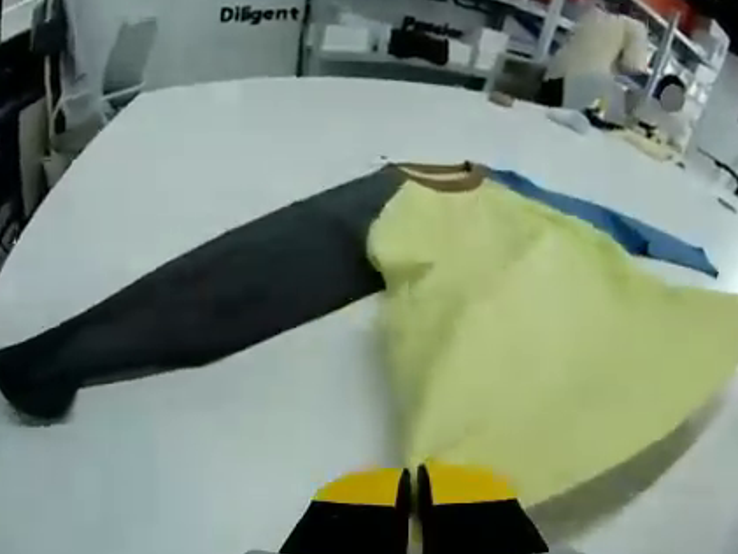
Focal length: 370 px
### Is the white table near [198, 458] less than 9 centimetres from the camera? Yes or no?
No.

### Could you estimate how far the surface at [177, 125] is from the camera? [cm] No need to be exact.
Roughly 54 centimetres.

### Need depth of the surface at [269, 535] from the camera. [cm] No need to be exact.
Roughly 14 centimetres.

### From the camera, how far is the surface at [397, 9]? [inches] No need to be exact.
Roughly 84 inches.

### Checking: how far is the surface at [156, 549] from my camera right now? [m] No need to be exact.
Roughly 0.12 metres.

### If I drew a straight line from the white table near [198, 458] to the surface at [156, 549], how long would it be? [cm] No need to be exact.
Roughly 6 centimetres.

